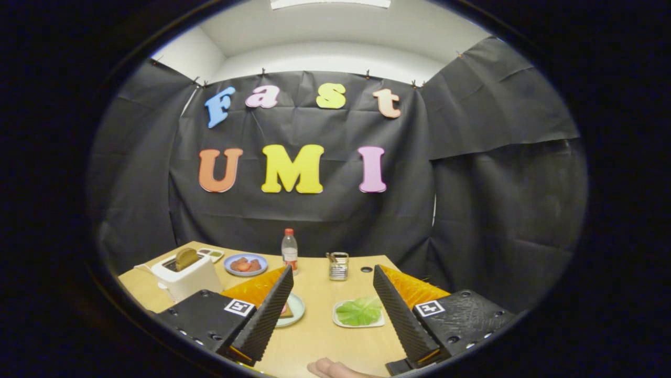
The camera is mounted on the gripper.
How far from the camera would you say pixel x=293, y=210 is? 36.0 in
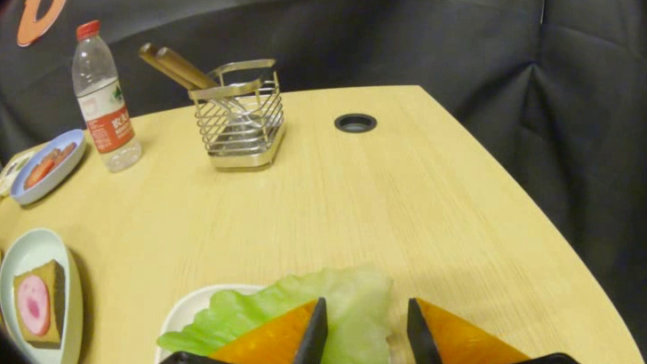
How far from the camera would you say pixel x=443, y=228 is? 8.6 in
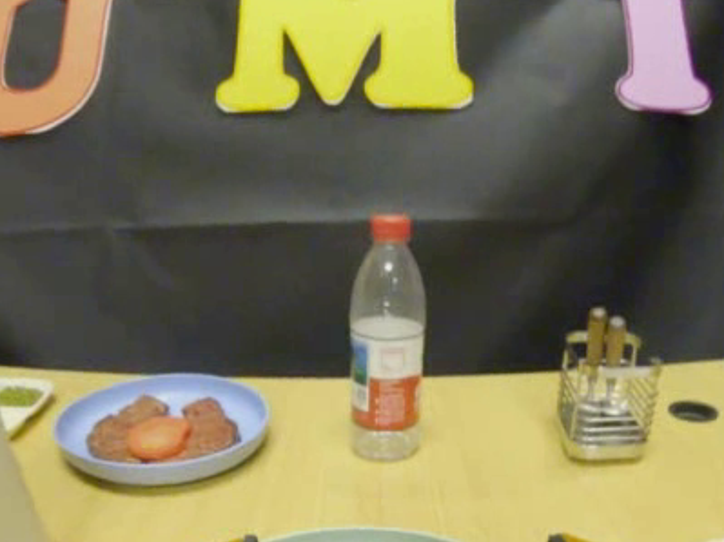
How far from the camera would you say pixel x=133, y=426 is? 19.5 in
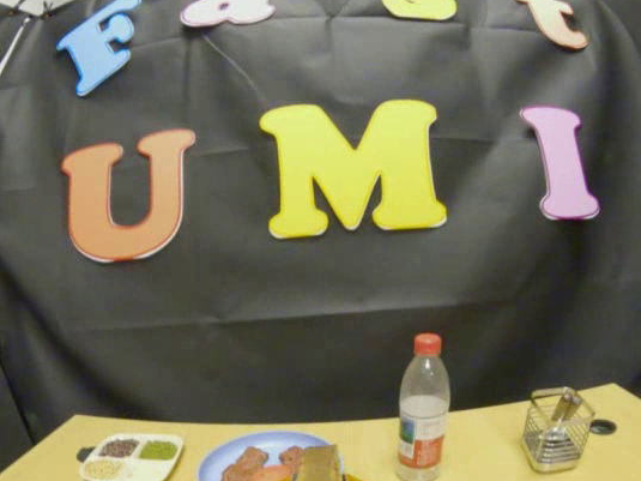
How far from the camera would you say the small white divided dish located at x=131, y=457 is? 18.0 in
